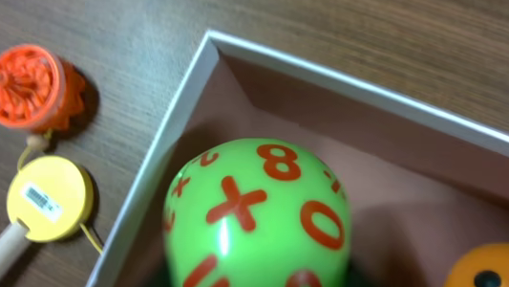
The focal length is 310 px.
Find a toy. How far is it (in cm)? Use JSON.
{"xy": [259, 218], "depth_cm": 6.5}
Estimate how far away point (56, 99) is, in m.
0.178
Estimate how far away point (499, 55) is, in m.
0.176
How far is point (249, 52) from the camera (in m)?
0.094
